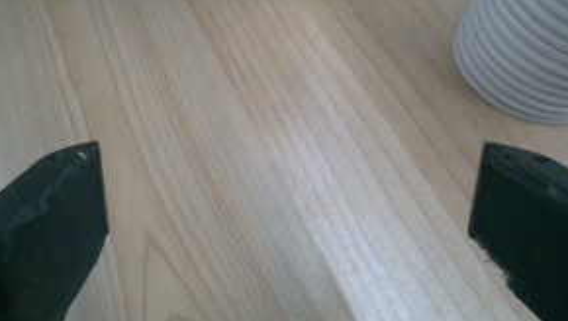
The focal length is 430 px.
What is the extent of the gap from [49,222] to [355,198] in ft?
0.407

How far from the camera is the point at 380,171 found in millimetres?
178

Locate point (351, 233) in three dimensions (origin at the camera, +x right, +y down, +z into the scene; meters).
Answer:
(0.025, 0.028, 0.166)

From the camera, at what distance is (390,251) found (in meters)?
0.165

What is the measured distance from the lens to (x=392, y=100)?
0.193 meters

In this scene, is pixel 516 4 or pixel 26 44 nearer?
pixel 516 4

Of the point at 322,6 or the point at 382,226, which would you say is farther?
the point at 322,6

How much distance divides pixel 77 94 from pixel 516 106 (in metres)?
0.191

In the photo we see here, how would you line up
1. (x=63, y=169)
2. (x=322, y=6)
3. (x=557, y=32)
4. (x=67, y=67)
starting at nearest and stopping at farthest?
(x=63, y=169)
(x=557, y=32)
(x=67, y=67)
(x=322, y=6)

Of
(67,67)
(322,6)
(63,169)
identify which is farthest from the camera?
(322,6)

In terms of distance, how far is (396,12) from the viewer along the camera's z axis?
0.216 metres

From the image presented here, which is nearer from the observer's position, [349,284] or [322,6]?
[349,284]

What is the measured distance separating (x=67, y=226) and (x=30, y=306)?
0.015 metres

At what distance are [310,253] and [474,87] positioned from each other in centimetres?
10.7

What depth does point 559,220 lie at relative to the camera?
7.3 centimetres

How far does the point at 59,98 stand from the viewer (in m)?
0.181

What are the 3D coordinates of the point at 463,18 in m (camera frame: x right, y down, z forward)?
(0.084, -0.067, 0.204)

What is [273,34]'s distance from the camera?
0.204 metres

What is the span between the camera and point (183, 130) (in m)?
0.179

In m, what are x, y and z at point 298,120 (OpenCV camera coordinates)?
(0.006, -0.018, 0.185)

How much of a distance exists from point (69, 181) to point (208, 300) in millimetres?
91

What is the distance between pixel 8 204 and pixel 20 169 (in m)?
0.120

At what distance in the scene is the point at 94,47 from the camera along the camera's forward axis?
194 millimetres
